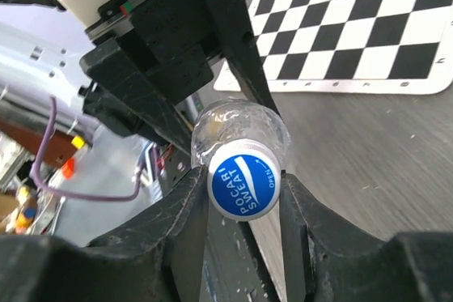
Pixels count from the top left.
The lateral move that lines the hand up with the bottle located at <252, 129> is 4 mm right.
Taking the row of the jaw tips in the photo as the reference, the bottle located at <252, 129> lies above it.
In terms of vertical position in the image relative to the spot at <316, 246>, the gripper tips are further up.
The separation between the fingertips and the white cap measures 8 mm.
